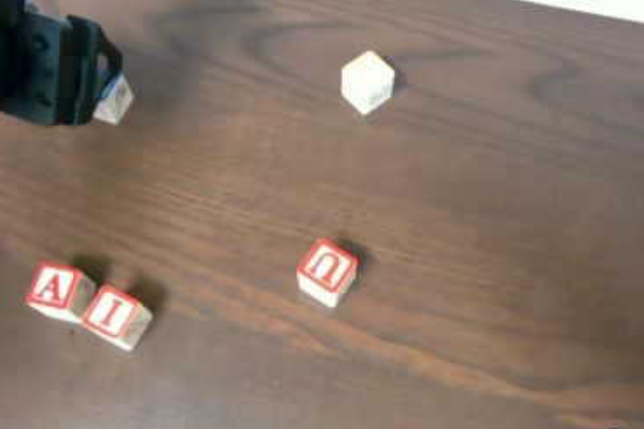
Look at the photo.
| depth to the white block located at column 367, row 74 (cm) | 43.7 |
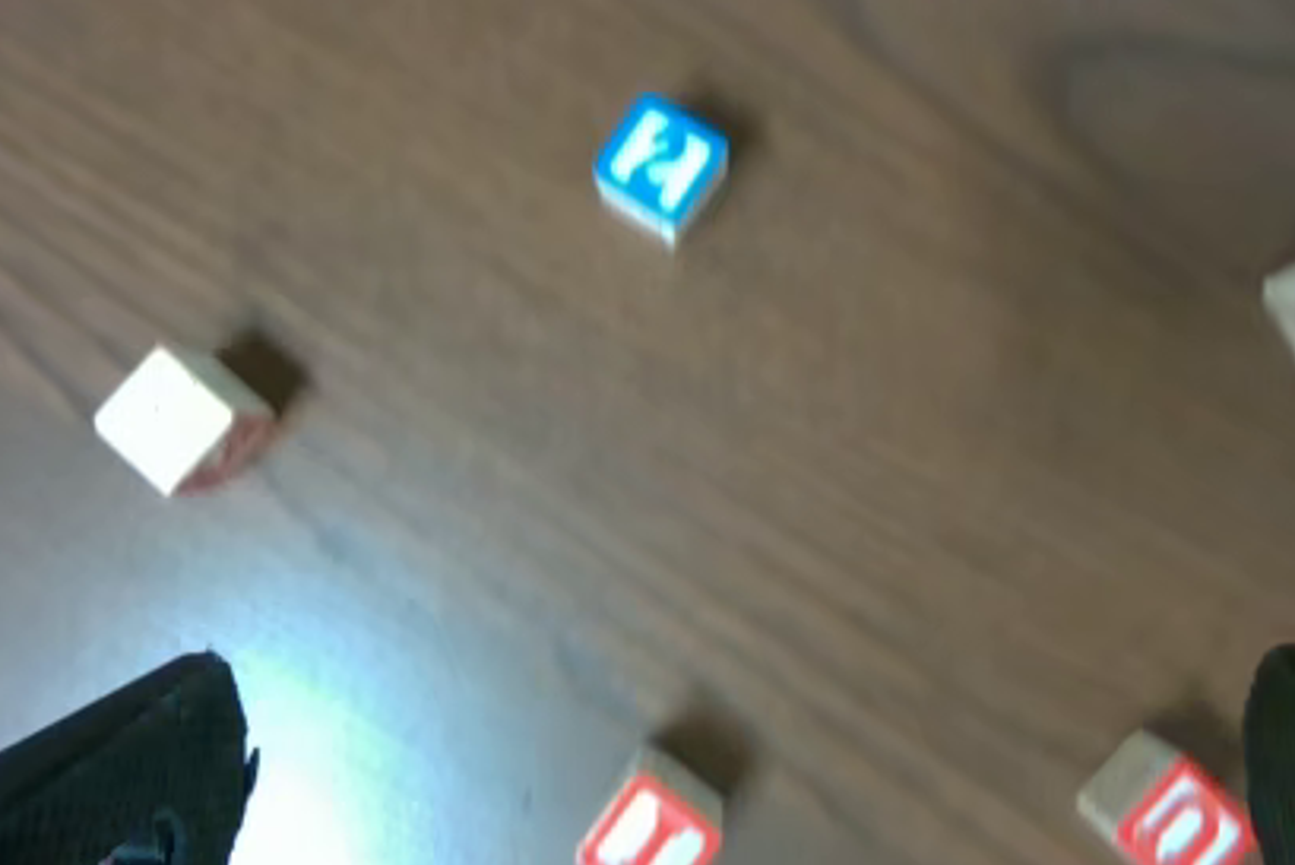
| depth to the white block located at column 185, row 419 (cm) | 28.9 |
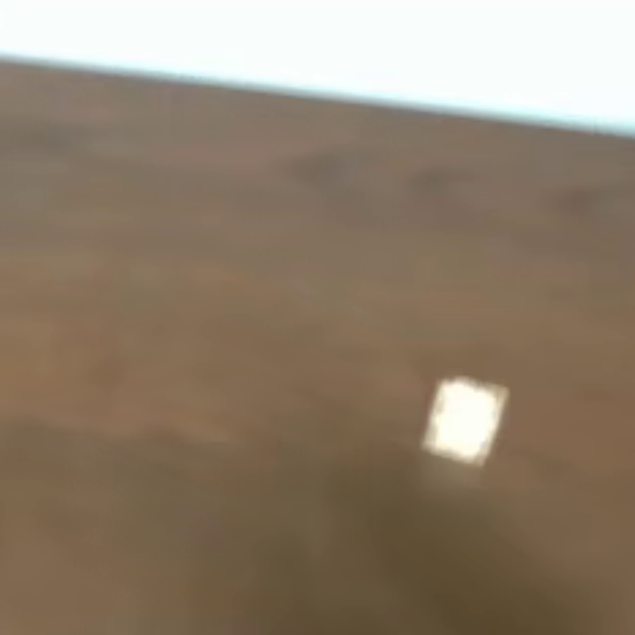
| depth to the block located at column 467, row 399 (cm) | 49.5 |
